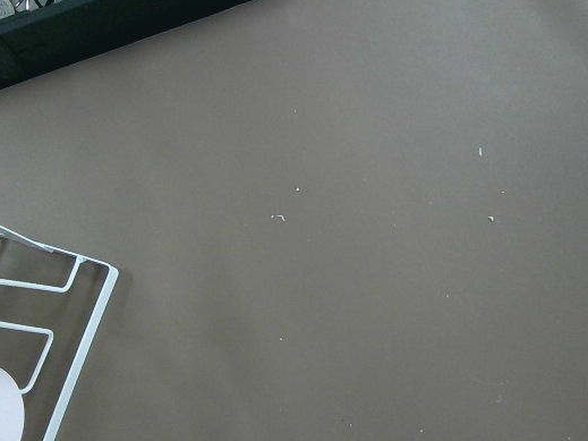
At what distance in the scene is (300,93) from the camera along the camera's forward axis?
0.44 metres

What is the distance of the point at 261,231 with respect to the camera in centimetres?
40.3

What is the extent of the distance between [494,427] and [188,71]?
36.2cm

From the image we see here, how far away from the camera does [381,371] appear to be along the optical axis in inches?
14.48

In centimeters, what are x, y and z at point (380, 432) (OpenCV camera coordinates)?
(5.9, 14.5, 35.6)

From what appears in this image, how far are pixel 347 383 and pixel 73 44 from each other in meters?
0.35

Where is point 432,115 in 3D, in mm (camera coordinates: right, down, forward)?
(112, -85, 426)

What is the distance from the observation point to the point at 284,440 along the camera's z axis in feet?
1.17

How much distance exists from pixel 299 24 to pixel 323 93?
7.0cm

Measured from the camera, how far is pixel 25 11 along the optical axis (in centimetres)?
41.3

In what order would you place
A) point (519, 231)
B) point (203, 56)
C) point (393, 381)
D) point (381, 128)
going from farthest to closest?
point (203, 56) → point (381, 128) → point (519, 231) → point (393, 381)

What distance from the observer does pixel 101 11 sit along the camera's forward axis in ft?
1.39

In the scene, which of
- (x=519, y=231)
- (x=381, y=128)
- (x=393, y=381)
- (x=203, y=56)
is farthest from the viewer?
(x=203, y=56)

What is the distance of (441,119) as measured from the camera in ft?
1.39

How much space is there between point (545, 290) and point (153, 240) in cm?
29.4

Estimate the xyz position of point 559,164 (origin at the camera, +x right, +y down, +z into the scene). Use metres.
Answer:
(0.207, -0.043, 0.408)

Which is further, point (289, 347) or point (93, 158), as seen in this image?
point (93, 158)

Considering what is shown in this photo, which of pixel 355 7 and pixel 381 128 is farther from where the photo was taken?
pixel 355 7

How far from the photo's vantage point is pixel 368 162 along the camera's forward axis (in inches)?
16.38

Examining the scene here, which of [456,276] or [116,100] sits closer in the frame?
[456,276]

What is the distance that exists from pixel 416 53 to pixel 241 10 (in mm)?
155

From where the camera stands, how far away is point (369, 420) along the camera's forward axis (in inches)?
14.11

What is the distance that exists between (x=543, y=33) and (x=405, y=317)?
271 mm
